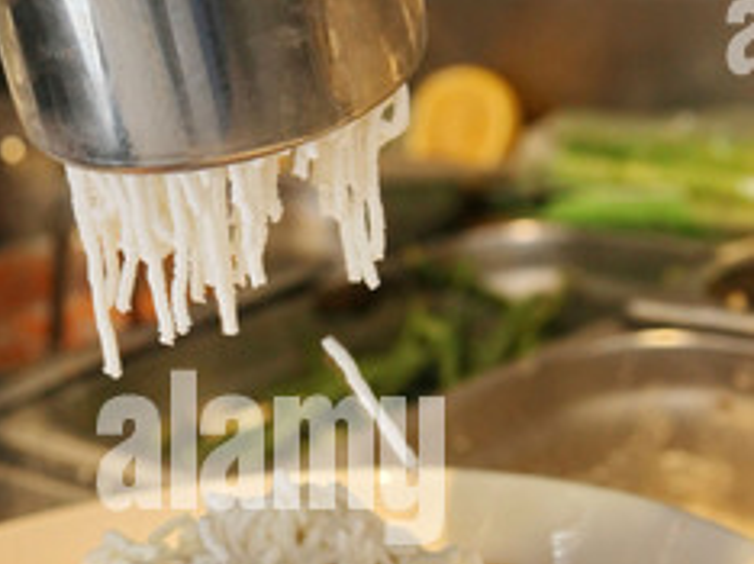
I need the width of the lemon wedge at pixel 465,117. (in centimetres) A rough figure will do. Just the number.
5
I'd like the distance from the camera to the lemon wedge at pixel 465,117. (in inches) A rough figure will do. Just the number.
46
